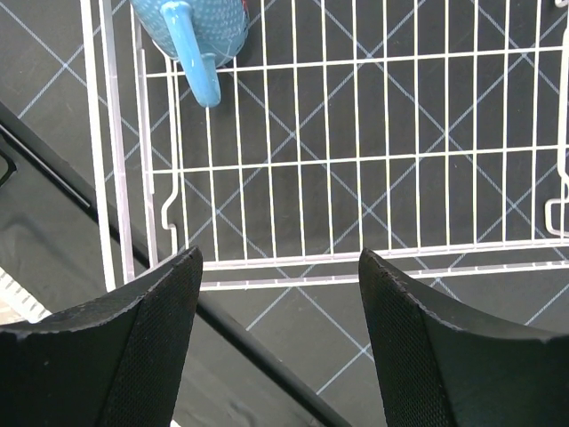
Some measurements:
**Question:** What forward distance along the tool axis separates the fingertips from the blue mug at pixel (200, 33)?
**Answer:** 0.163 meters.

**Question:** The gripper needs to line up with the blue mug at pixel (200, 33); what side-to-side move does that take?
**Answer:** 0.056 meters left.

